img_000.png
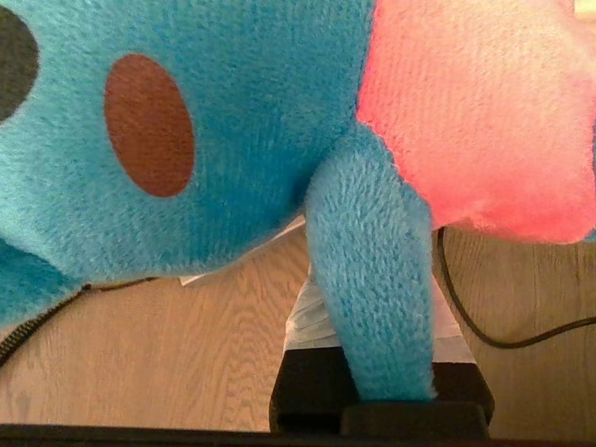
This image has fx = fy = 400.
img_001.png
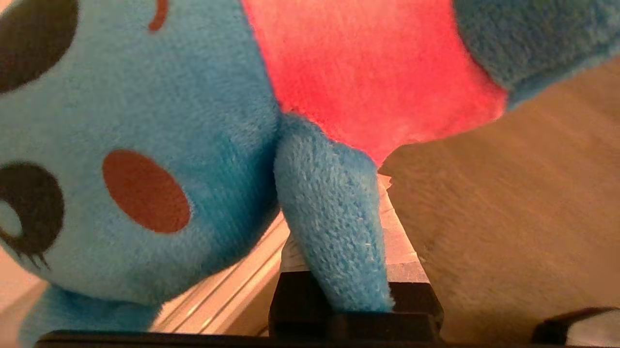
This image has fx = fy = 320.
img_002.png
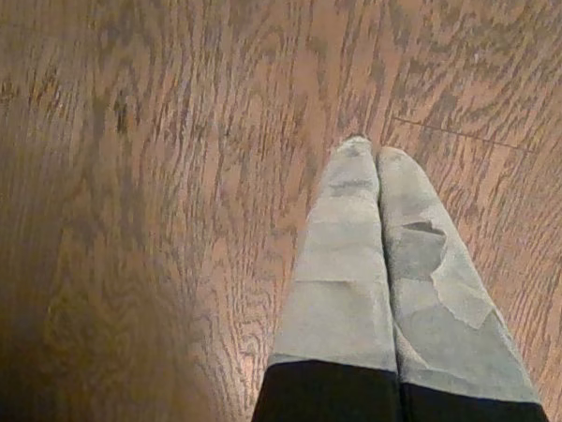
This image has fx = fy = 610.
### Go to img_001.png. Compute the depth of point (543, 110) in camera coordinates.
Around 119 centimetres

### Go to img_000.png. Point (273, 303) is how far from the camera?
Around 63 centimetres

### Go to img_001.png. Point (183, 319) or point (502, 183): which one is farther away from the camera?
Point (502, 183)

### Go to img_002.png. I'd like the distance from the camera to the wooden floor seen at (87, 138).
Around 50 centimetres

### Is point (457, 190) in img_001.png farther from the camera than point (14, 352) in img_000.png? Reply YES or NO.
YES

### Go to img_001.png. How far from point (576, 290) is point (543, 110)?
Around 68 centimetres

